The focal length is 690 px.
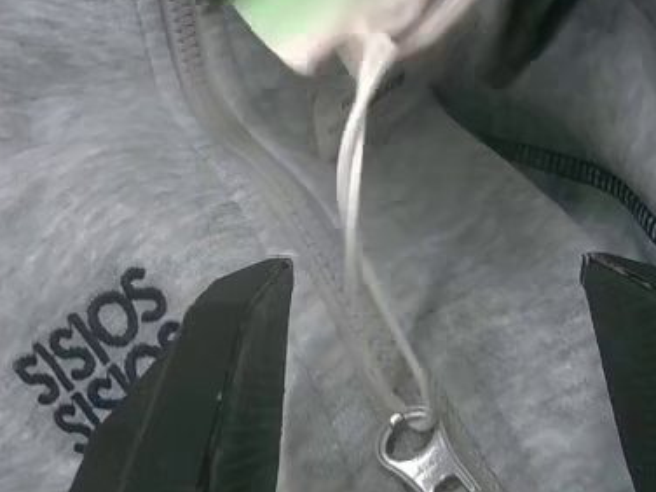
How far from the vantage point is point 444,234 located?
0.466 ft

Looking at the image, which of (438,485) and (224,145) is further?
(224,145)

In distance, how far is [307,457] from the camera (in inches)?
4.77

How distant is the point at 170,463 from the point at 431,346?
7.5 centimetres

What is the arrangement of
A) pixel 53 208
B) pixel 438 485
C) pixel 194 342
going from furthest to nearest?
pixel 53 208, pixel 438 485, pixel 194 342

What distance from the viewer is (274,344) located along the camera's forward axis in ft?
0.289

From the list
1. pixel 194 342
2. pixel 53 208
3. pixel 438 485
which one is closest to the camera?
pixel 194 342

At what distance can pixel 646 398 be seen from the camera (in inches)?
3.20

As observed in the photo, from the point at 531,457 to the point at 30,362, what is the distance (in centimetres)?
9.6

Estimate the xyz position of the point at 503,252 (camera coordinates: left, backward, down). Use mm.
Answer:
(-35, -138, 1)

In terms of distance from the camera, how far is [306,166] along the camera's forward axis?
151 millimetres

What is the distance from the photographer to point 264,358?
8.2 centimetres

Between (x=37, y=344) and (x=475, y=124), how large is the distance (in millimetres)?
105

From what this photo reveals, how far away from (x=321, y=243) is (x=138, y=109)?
0.186 ft

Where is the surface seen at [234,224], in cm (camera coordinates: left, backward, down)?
(1.9, -14.4, -0.5)

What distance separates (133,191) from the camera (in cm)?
14.7

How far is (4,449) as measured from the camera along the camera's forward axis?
136 millimetres

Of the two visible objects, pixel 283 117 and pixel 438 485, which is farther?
pixel 283 117

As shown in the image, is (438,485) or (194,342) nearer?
(194,342)

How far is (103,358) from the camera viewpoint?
134 mm

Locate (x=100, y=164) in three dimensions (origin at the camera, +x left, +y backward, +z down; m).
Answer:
(0.049, -0.151, -0.018)

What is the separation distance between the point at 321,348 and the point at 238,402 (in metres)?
0.061
